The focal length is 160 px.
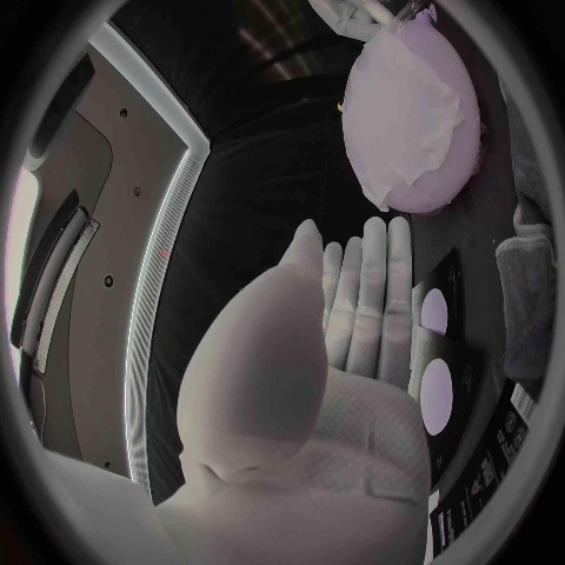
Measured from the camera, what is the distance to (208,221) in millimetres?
1007

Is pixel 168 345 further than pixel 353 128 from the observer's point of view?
Yes

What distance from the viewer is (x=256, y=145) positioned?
1.039 meters

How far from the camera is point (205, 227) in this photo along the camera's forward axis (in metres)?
1.001

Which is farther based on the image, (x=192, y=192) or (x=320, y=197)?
(x=192, y=192)

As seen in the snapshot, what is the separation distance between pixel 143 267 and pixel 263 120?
4.443 ft

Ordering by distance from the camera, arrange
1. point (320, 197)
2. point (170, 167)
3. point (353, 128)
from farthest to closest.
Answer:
point (170, 167) → point (320, 197) → point (353, 128)

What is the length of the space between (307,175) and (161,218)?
115.6 cm

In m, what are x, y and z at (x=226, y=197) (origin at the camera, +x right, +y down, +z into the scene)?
(-0.411, -0.481, 1.004)

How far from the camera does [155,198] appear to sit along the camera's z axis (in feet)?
3.158

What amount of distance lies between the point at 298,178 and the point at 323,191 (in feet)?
0.557

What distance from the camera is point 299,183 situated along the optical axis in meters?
0.794

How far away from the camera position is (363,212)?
2.040 feet

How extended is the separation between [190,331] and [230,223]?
0.567 meters

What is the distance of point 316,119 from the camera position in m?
0.868

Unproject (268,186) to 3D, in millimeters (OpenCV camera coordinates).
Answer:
(-99, -458, 872)

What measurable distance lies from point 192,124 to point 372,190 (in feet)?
5.396

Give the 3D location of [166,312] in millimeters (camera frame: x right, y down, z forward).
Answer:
(-844, 164, 940)

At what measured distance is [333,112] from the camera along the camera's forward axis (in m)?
0.830

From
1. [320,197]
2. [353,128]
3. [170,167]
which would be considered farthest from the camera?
[170,167]

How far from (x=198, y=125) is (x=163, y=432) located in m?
1.966

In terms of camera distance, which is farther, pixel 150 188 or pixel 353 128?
pixel 150 188

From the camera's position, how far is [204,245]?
37.61 inches
